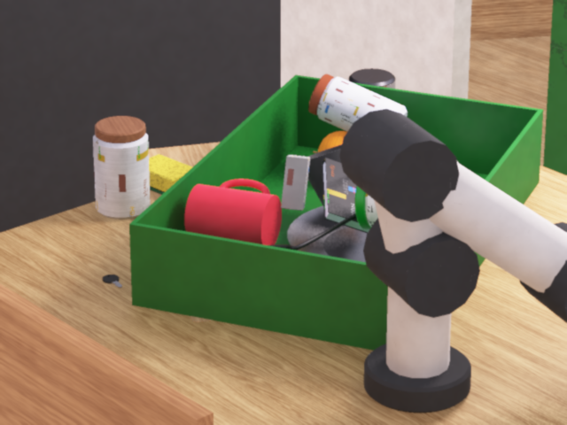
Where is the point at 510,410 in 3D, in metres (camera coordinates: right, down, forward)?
(0.276, 0.240, 2.437)

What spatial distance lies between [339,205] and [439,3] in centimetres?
222.2

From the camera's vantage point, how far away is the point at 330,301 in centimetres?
257.0

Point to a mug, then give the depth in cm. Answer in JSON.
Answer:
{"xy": [234, 212], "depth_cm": 271.9}

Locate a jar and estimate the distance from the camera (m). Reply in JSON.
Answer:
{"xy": [121, 167], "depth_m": 2.900}

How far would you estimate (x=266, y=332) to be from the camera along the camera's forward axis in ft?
8.596

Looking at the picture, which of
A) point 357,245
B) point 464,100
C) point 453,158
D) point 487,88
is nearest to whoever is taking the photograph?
point 453,158

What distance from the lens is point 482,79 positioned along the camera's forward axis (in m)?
6.135

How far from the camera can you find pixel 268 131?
3.057 meters

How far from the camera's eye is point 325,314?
2.581m

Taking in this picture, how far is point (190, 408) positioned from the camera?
6.197ft

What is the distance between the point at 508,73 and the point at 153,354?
3.762 m

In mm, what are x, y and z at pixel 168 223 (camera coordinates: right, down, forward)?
(-157, 15, 2748)

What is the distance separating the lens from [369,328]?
256.5cm

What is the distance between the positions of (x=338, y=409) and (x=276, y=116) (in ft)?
2.468

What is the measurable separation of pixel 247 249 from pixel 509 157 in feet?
1.565

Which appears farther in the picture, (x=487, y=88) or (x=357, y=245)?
(x=487, y=88)

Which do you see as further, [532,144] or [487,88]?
[487,88]

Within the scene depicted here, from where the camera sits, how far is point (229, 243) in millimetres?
2594
